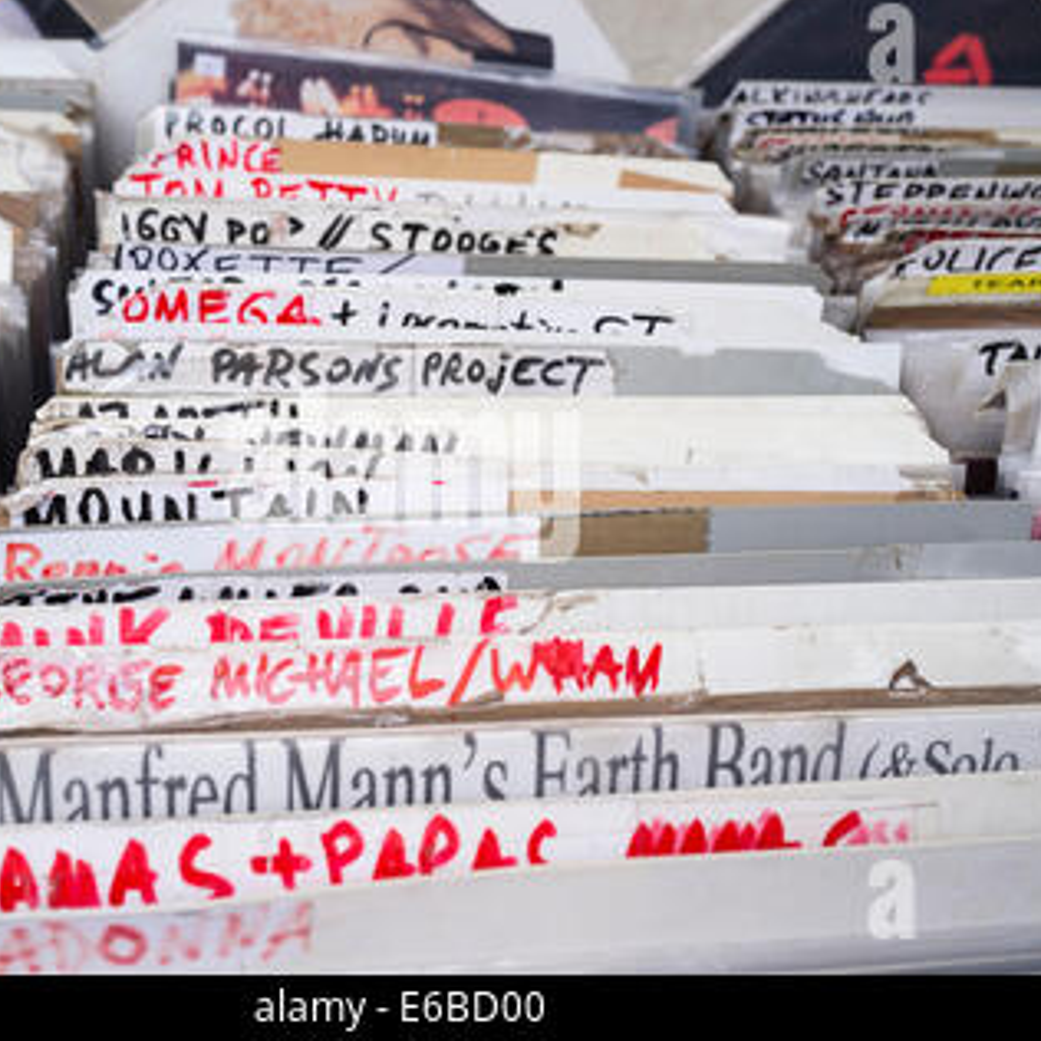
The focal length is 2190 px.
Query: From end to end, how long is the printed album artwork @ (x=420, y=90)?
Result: around 27.3 cm
